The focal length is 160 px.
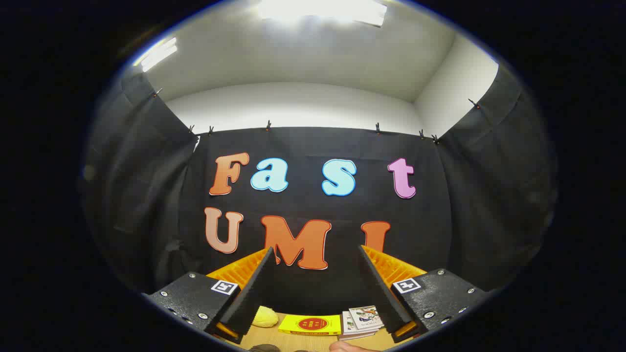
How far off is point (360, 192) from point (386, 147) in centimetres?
37.7

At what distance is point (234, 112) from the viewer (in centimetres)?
159.8

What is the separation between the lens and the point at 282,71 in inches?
64.72

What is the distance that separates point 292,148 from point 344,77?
169.9cm

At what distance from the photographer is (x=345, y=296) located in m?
0.596

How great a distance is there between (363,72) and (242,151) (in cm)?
192.7

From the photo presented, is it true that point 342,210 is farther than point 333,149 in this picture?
No

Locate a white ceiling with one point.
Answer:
(303, 54)

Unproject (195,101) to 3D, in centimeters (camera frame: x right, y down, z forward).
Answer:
(-207.3, -155.8, 175.9)

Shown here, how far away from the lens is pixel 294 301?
591 millimetres

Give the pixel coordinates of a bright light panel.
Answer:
(323,12)

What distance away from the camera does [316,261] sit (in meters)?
0.684

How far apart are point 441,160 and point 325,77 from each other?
188.9 cm

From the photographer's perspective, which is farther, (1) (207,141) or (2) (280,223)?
(1) (207,141)

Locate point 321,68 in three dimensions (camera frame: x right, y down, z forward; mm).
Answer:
(43, -1716, 1604)

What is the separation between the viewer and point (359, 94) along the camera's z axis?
6.142 ft

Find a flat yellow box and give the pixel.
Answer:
(310,324)

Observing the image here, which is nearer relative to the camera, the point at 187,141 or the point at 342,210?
the point at 342,210

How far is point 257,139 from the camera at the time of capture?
103.1 centimetres

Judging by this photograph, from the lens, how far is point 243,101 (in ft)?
5.497

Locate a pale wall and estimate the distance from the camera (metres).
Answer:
[293,107], 1.662 metres
